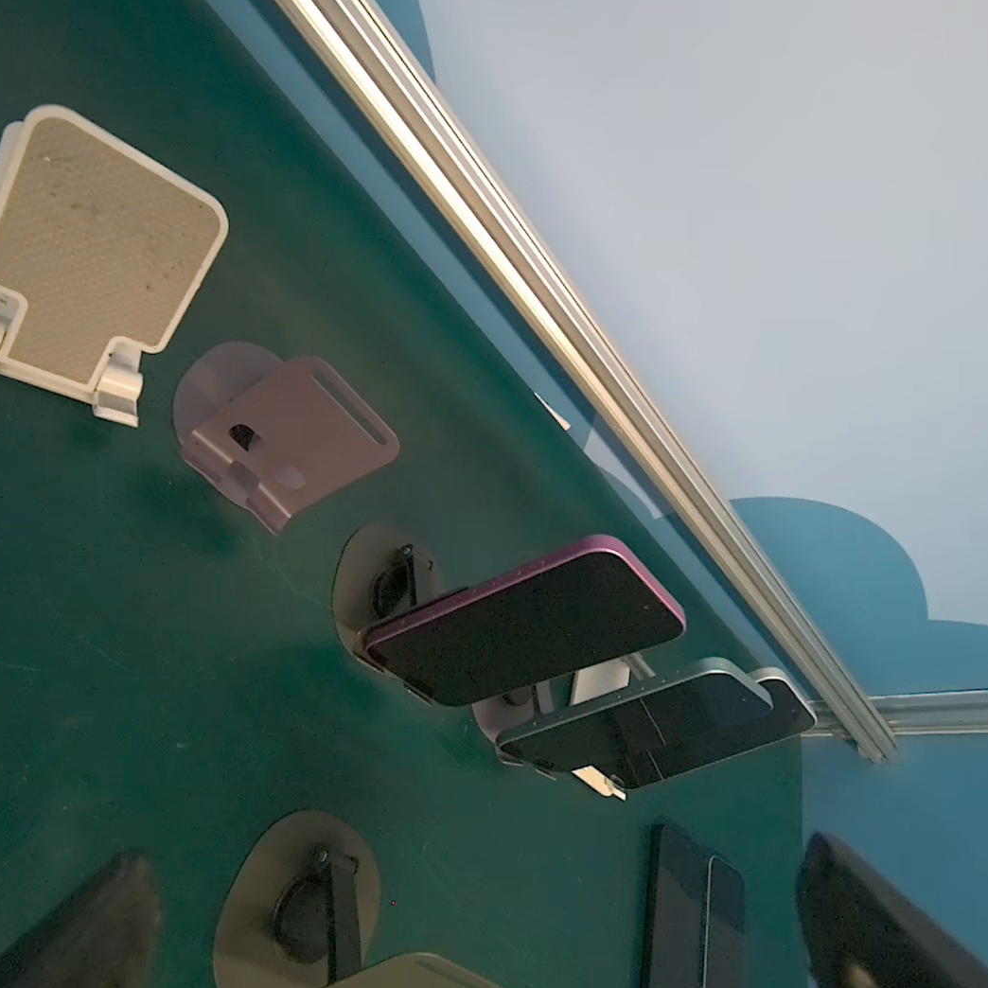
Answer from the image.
Hey, is the white stand near 89,251 off to the right of your fingertips? Reply YES or NO.
NO
Going by the photo, to move the pink stand near 282,432 to where the white stand near 89,251 is, would you go right or left?
Left
With the pink stand near 282,432 as the fixed target, is the white stand near 89,251 moved down or up in the image?
Down
